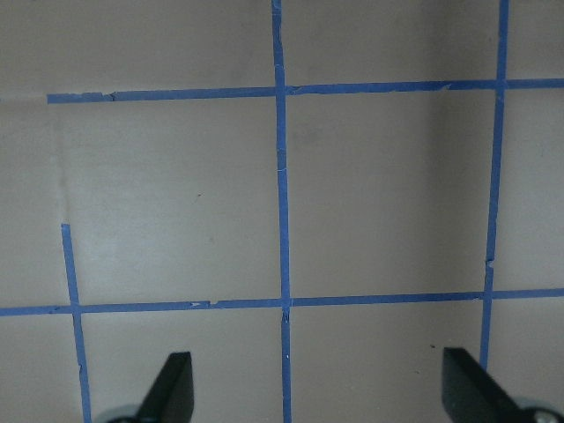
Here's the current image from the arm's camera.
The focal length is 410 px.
Operator: The spot at pixel (269, 197) is how far from the camera in millimetres? Leave out the unit.
Robot: 461
Operator: Not the pixel distance, the real one: how far is the spot at pixel (204, 63) from the spot at pixel (269, 197) in millimetres? Leave out the unit.
Robot: 159
Operator: Has the spot at pixel (175, 36) got more than 500 mm of space between it and the camera? True or false?
Robot: False
Operator: Calculate the distance from the spot at pixel (445, 244) to the spot at pixel (216, 25). Use millimetres. Leave out the unit.
Robot: 350
